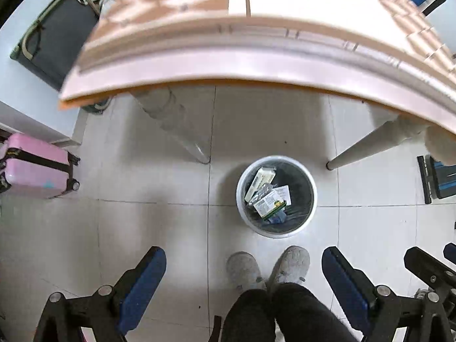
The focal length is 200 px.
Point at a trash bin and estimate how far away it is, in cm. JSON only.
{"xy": [291, 174], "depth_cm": 64.5}
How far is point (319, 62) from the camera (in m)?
0.16
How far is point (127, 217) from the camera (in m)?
0.82
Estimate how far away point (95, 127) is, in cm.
89.6
